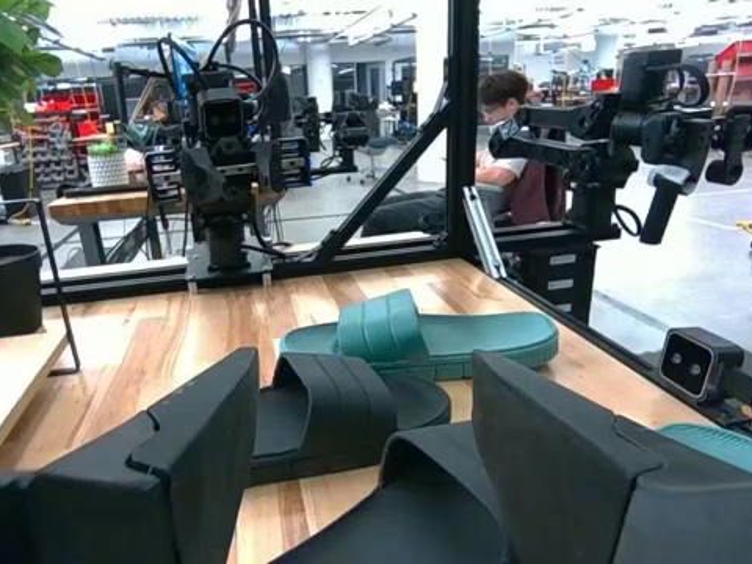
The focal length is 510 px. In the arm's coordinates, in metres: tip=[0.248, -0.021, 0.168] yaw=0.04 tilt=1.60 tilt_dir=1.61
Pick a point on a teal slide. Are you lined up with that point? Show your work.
Teal slide: at (419, 345)
Where the gripper would land if lowered straight down: below the image
Gap right in the image ≈ 0.063 m
Gap up in the image ≈ 0.320 m
Image right, in the arm's axes = (cos(yaw), sin(yaw)) = (cos(0.04), sin(0.04)) = (0.999, 0.040)
Image up, in the arm's axes = (-sin(yaw), cos(yaw)) = (-0.040, 0.999)
Move = gap right × image right + gap up × image up = 0.063 × (0.999, 0.040) + 0.320 × (-0.040, 0.999) = (0.050, 0.322) m
New position = tip + move = (0.248, -0.021) + (0.050, 0.322) = (0.298, 0.301) m
Distance to move = √(0.050² + 0.322²) = 0.326 m
Lined up (within 0.02 m)? 0.326 ≥ 0.02, so no
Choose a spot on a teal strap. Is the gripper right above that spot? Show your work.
Teal strap: at (379, 337)
Where the gripper would land if lowered straight down: below the image
Gap right in the image ≈ 0.028 m
Gap up in the image ≈ 0.325 m
Image right, in the arm's axes = (cos(yaw), sin(yaw)) = (cos(0.04), sin(0.04)) = (0.999, 0.040)
Image up, in the arm's axes = (-sin(yaw), cos(yaw)) = (-0.040, 0.999)
Move = gap right × image right + gap up × image up = 0.028 × (0.999, 0.040) + 0.325 × (-0.040, 0.999) = (0.015, 0.326) m
New position = tip + move = (0.248, -0.021) + (0.015, 0.326) = (0.263, 0.305) m
Distance to move = √(0.015² + 0.326²) = 0.326 m
Lined up (within 0.02 m)? 0.326 ≥ 0.02, so no
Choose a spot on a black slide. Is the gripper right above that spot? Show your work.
Black slide: at (331, 408)
Where the gripper would land if lowered straight down: below the image
Gap right in the image ≈ -0.016 m
Gap up in the image ≈ 0.217 m
Image right, in the arm's axes = (cos(yaw), sin(yaw)) = (cos(0.04), sin(0.04)) = (0.999, 0.040)
Image up, in the arm's axes = (-sin(yaw), cos(yaw)) = (-0.040, 0.999)
Move = gap right × image right + gap up × image up = -0.016 × (0.999, 0.040) + 0.217 × (-0.040, 0.999) = (-0.025, 0.216) m
New position = tip + move = (0.248, -0.021) + (-0.025, 0.216) = (0.223, 0.195) m
Distance to move = √((-0.025)² + 0.216²) = 0.217 m
Lined up (within 0.02 m)? 0.217 ≥ 0.02, so no
